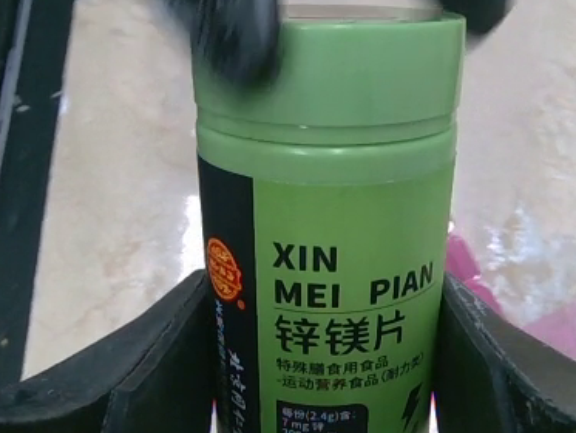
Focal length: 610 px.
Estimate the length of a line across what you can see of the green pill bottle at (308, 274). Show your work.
Real span ≈ 4.5 cm
Endpoints: (207, 266), (441, 285)
Apparent span = √((441 − 207)² + (285 − 266)²) = 235 px
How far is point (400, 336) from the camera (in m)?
0.112
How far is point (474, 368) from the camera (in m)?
0.101
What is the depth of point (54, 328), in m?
0.321
